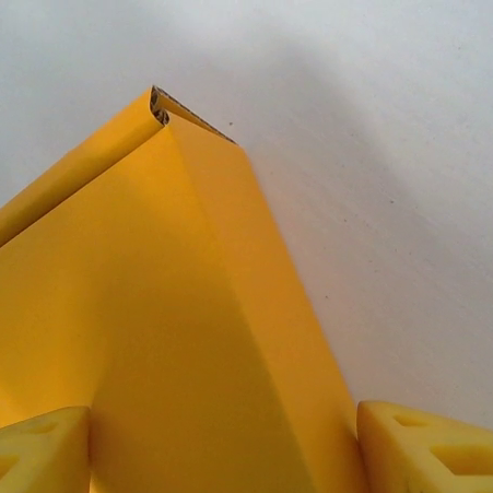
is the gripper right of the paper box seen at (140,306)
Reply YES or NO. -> YES
